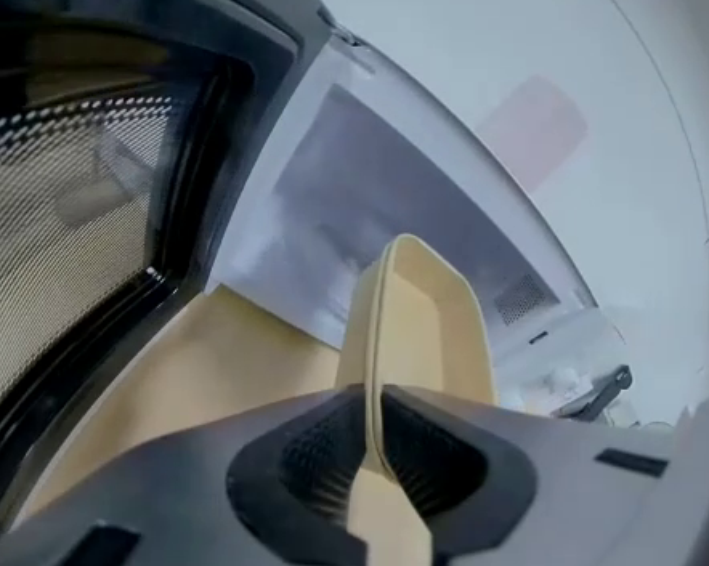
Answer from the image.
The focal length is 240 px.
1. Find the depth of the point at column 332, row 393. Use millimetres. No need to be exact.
Roughly 102 millimetres.
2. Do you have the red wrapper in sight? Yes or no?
No.
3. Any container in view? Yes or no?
Yes.
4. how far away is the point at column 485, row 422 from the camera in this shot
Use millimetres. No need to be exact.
Roughly 67 millimetres.
